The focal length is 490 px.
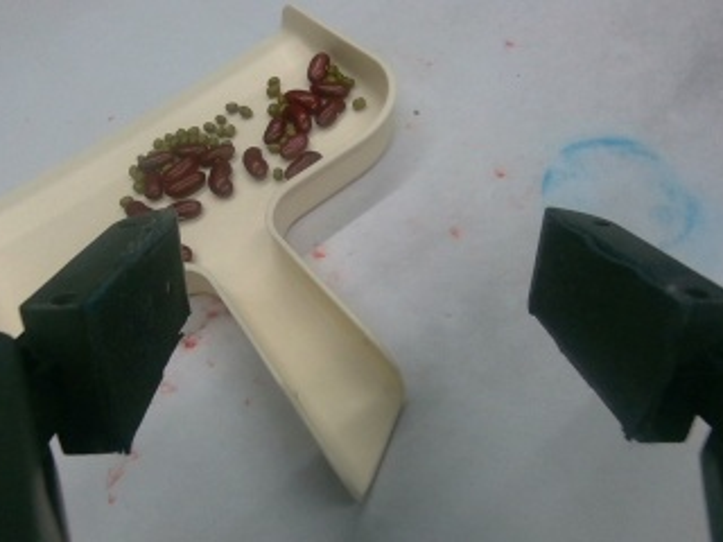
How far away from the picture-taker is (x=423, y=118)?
0.19 metres

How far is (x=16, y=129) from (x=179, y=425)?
0.18m

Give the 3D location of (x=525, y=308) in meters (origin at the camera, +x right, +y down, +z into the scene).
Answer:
(0.048, 0.011, 0.146)

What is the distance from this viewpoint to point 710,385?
0.246 feet

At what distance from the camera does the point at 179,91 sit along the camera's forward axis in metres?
0.22

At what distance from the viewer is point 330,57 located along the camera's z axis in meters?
0.21

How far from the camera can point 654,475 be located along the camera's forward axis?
0.393 feet

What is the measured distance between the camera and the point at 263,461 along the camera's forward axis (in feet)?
0.43

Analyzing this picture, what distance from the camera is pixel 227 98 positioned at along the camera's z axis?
0.21 metres

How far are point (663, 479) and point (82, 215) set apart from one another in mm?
208

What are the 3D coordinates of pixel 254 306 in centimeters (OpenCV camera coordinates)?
(-3.5, 1.1, 15.7)

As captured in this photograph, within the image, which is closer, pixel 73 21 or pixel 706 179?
pixel 706 179

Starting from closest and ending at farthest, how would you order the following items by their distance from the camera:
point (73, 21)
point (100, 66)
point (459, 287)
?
point (459, 287)
point (100, 66)
point (73, 21)

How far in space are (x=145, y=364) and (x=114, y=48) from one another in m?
0.23

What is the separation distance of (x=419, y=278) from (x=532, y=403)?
1.90 inches

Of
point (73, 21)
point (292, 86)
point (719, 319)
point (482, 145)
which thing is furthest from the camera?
point (73, 21)

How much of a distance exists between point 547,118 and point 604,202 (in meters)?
0.04

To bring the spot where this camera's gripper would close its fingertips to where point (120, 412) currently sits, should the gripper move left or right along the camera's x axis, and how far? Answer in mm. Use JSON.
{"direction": "left", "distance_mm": 37}

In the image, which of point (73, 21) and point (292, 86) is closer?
point (292, 86)

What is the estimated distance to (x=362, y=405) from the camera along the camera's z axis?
0.448 ft

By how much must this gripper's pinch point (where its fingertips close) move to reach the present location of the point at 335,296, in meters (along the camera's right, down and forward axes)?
(-0.007, 0.012, 0.041)

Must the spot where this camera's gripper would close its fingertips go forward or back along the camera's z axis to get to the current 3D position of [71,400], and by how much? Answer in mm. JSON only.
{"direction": "back", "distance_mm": 36}

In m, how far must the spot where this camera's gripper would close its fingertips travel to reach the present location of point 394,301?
0.05

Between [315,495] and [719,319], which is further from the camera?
[315,495]

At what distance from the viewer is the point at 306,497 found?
126 mm

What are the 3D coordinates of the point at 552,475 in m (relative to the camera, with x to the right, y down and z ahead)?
(0.047, 0.050, 0.122)

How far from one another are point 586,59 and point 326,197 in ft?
0.39
